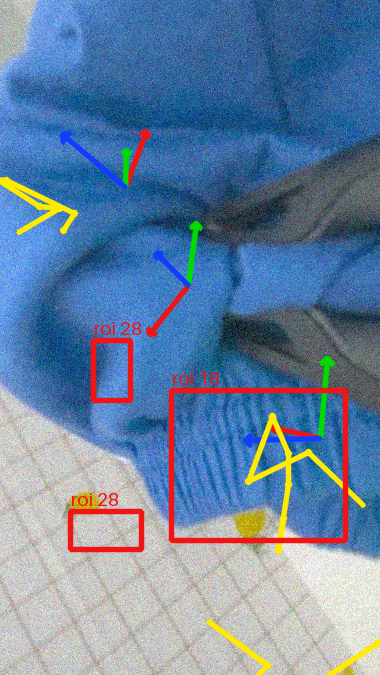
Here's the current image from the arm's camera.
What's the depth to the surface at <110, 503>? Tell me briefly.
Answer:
I'd say 786 mm.
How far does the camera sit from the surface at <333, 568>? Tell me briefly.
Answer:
Roughly 795 mm.
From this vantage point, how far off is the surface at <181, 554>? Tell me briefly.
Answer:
Maybe 792 mm.
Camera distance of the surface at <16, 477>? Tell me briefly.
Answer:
About 755 mm.
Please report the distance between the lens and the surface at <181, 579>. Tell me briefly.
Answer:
775 mm or so.
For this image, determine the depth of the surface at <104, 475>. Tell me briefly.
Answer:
The depth is 800 mm.
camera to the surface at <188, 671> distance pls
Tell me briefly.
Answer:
Looks like 724 mm.
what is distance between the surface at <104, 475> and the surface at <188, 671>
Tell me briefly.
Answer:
That's roughly 247 mm.
